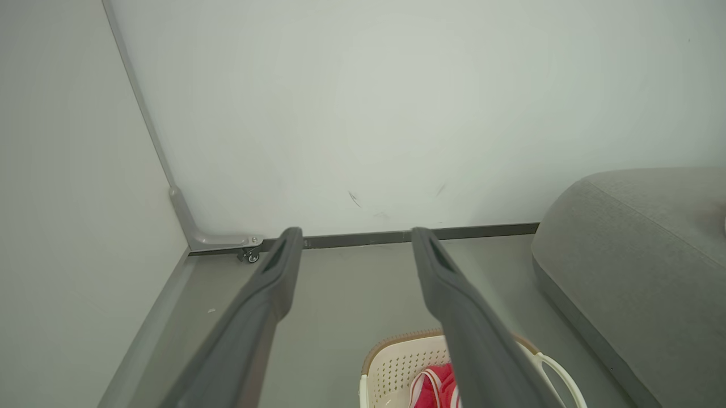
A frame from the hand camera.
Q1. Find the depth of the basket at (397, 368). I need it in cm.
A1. Roughly 49.5 cm.

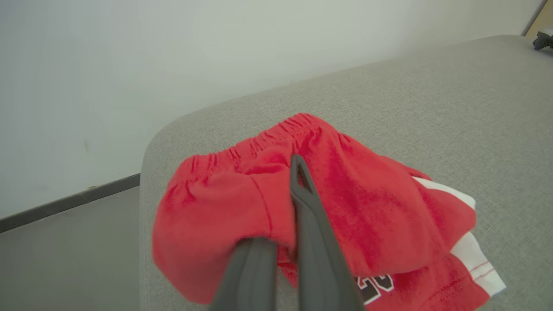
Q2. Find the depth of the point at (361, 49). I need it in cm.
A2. Roughly 73.9 cm.

